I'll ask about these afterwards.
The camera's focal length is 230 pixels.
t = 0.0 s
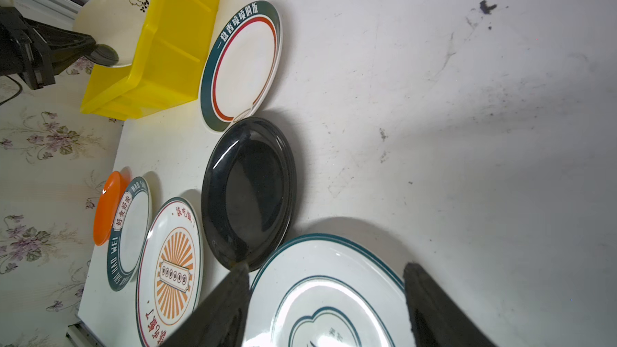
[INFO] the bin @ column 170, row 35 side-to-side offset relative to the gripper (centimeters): 24 left
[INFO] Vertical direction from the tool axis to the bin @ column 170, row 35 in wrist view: up
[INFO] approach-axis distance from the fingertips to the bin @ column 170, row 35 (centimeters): 33
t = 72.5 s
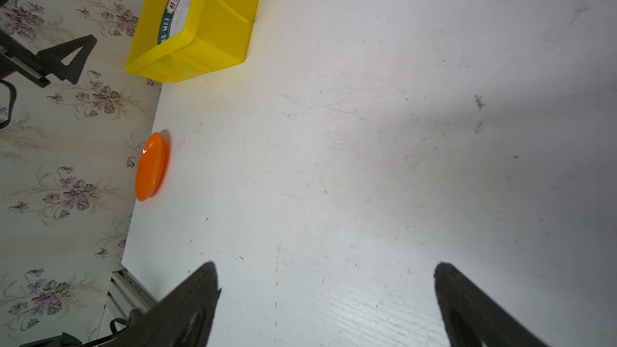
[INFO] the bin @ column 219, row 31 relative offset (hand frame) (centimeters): 15 left; 7 up; 32 forward
